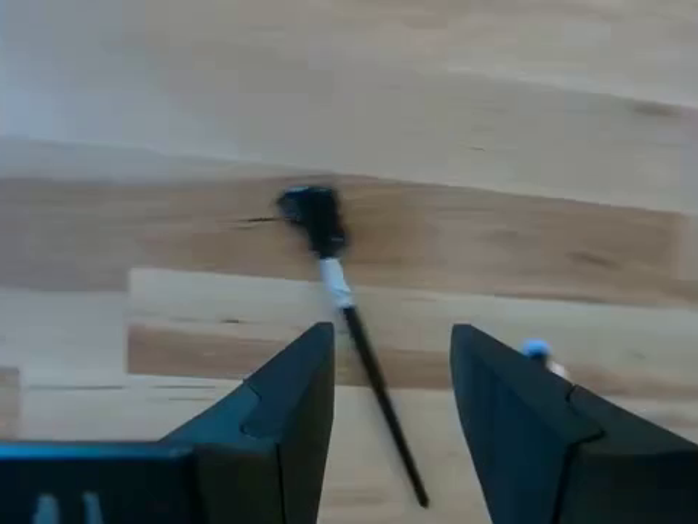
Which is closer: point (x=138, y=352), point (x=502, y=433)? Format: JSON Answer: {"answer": "point (x=502, y=433)"}
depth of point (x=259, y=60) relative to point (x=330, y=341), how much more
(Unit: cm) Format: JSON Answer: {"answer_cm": 7.9}
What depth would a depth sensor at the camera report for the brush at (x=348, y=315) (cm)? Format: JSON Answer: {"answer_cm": 19.4}
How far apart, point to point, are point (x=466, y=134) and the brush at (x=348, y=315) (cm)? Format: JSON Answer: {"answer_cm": 8.6}
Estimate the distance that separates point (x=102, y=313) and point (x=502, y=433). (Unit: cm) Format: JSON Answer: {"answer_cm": 16.5}
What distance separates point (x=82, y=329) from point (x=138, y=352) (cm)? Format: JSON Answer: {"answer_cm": 2.3}
